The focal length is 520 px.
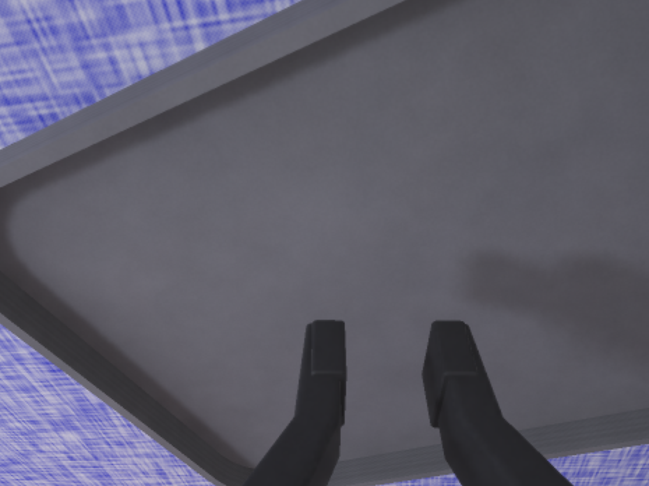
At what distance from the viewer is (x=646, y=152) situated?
0.150 m

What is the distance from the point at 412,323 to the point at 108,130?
128 millimetres

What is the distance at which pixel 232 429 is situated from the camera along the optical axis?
0.861 ft

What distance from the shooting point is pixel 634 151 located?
150 mm

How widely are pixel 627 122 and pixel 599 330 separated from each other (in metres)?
0.091

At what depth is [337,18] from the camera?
0.375 ft

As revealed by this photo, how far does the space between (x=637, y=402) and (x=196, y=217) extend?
20.8 cm

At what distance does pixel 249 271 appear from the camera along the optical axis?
0.186 metres

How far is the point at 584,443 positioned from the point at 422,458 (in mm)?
75

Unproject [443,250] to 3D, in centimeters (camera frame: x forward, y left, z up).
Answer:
(17.7, -4.0, -0.3)

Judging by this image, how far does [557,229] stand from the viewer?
16.9cm

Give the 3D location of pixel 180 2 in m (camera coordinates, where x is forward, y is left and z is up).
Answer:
(0.129, 0.036, 0.059)

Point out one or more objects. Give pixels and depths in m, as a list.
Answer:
- tray [412,203]: 0.164 m

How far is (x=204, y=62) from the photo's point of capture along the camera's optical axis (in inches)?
4.99

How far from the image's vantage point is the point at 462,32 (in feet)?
0.423
